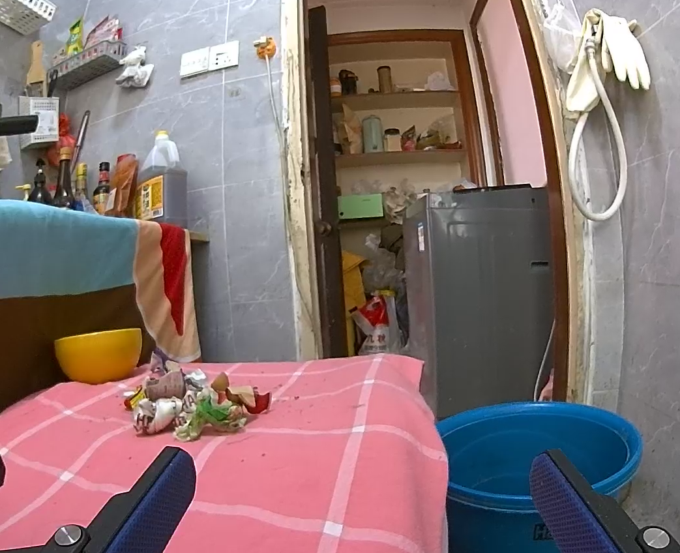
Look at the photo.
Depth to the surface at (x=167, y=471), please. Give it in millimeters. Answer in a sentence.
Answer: From the lens, the surface at (x=167, y=471) is about 88 mm away.
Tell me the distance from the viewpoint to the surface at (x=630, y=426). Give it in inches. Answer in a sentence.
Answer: The depth of the surface at (x=630, y=426) is 13.9 in.
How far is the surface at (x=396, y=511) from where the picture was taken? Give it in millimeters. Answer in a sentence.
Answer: Along the camera's viewing axis, the surface at (x=396, y=511) is 204 mm out.
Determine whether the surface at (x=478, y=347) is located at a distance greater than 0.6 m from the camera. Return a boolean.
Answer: true
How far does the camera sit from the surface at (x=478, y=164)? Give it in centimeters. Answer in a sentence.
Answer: The range from the camera to the surface at (x=478, y=164) is 209.0 cm.
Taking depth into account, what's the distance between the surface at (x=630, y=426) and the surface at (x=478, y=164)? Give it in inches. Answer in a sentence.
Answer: The Euclidean distance from the surface at (x=630, y=426) to the surface at (x=478, y=164) measures 77.2 in.
